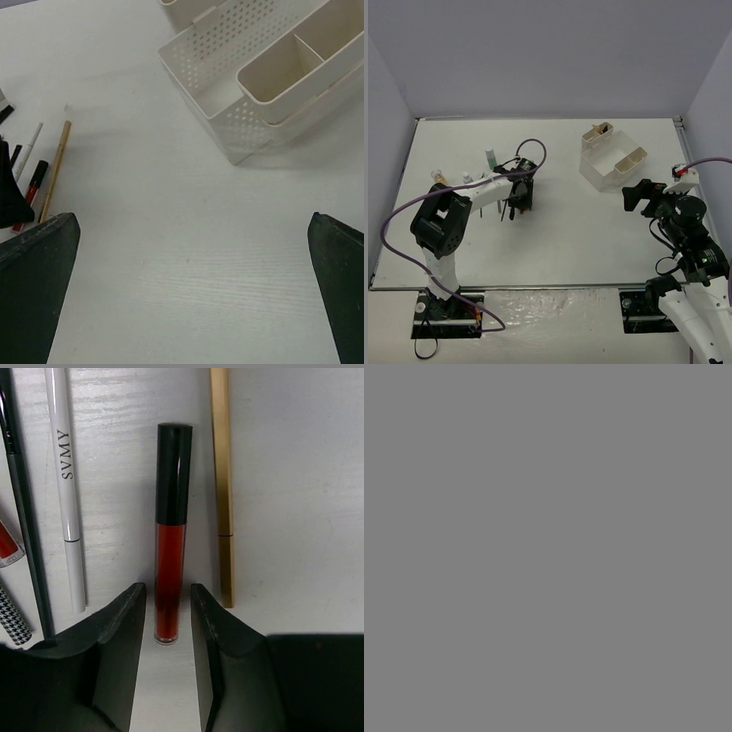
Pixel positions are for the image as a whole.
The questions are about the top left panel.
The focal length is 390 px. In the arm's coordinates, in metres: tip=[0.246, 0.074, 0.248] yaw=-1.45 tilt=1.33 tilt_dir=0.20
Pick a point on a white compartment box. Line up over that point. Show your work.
White compartment box: pixel (273, 71)
Going straight down, the gripper lands at: (278, 301)
Error right in the picture ≈ 0.027 m
Error up in the picture ≈ 0.179 m
Picture right, in the arm's axes = (cos(yaw), sin(yaw)) = (cos(-1.45), sin(-1.45)) = (0.121, -0.993)
Picture up, in the arm's axes = (-sin(yaw), cos(yaw)) = (0.993, 0.121)
Move = error right × picture right + error up × picture up = 0.027 × (0.121, -0.993) + 0.179 × (0.993, 0.121) = (0.181, -0.005) m
Goal = tip + move = (0.246, 0.074) + (0.181, -0.005) = (0.427, 0.069) m
Distance to move = √(0.181² + (-0.005)²) = 0.181 m
Lined up before moving (within 0.02 m)? 0.181 ≥ 0.02, so no
